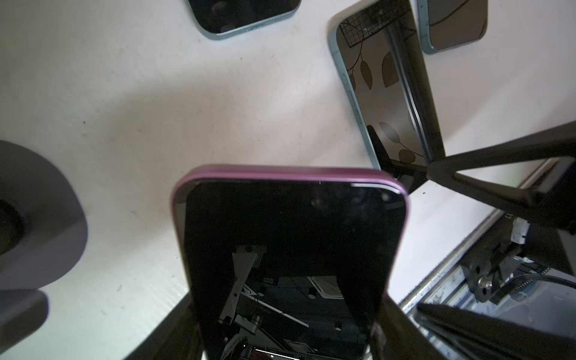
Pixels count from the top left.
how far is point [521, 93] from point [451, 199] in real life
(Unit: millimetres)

They're about 137 millimetres apart.

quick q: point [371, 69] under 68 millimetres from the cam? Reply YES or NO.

NO

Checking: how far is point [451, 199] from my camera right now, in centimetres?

Point [451, 199] sits about 21.4 centimetres away.

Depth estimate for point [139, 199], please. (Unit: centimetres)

The camera is 12.8 centimetres from point [139, 199].

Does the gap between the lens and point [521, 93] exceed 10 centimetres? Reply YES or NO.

YES

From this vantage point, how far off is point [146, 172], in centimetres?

Maybe 12.7 centimetres.

